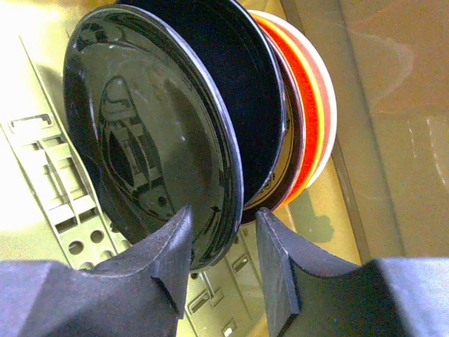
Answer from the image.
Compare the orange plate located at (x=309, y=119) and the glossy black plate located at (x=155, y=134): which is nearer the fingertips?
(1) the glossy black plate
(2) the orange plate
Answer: 1
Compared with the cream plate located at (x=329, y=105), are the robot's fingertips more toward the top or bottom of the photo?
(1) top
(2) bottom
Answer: 2
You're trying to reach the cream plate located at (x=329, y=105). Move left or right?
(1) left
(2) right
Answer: 2
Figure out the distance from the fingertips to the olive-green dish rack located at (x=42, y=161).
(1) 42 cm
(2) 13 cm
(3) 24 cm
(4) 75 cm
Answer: 2
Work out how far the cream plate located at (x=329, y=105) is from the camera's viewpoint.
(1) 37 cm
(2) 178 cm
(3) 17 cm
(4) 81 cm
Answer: 3
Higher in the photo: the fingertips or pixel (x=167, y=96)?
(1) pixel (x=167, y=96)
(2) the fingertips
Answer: 1
